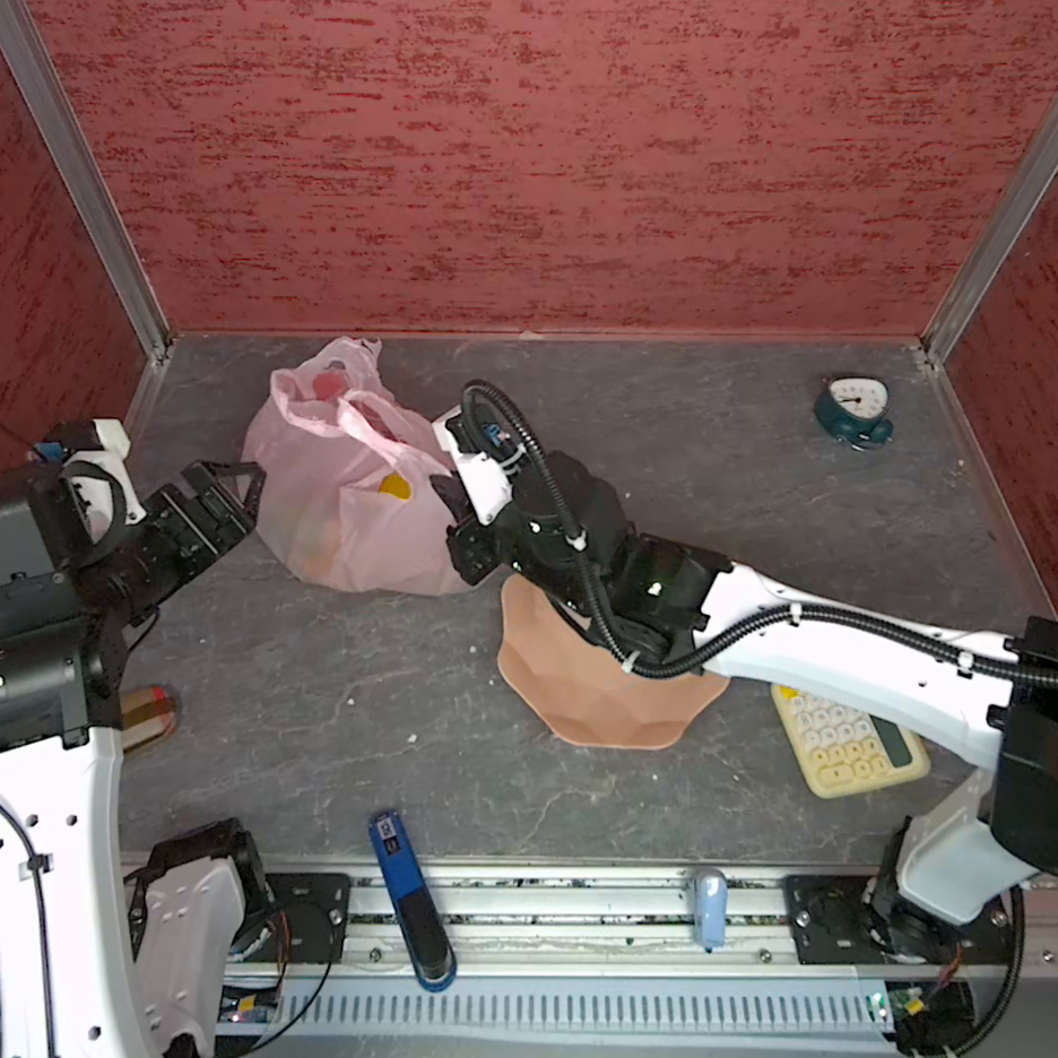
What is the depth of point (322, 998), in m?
0.715
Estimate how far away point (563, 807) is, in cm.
82.5
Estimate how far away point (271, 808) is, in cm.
81.6
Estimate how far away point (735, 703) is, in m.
0.894
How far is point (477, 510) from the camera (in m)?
0.649
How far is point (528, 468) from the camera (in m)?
0.583
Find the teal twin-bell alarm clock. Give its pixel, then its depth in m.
(853, 410), 1.107 m
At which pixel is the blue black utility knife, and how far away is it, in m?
(428, 953), 0.693 m
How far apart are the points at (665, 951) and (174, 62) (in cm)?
105.6
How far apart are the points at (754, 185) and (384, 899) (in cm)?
91.7
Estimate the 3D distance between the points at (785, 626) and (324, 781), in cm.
54.1
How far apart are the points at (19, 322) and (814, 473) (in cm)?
99.8
